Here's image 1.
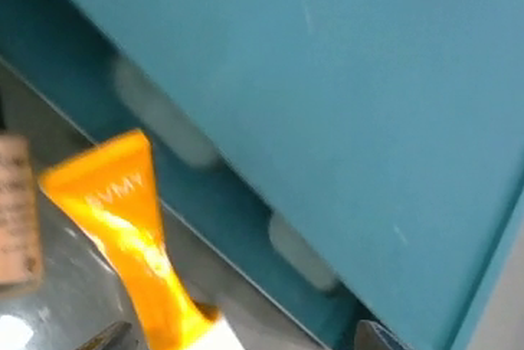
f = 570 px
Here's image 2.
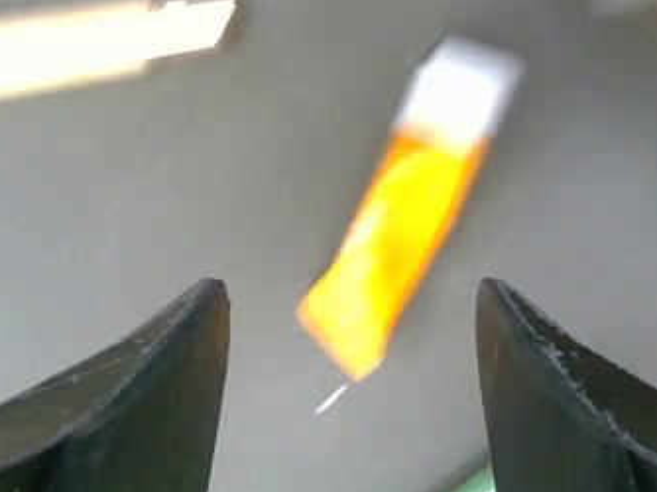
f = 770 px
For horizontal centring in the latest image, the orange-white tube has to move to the left.
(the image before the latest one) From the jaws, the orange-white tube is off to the left as seen in the photo.
